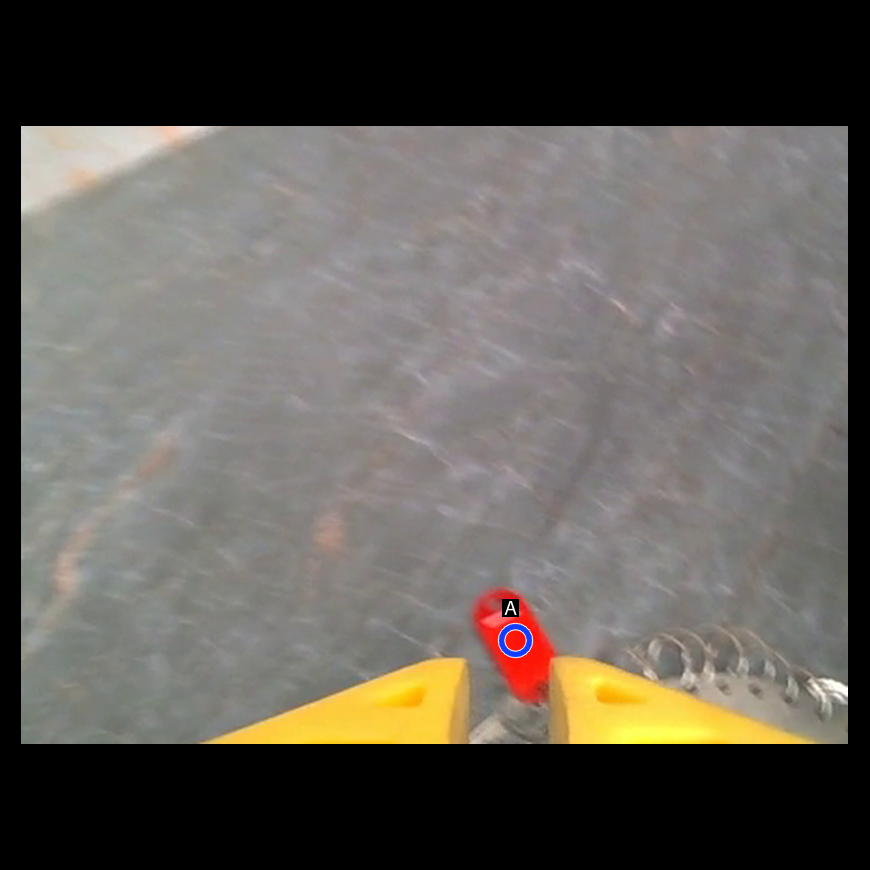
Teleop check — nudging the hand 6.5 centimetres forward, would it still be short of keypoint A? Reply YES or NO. YES
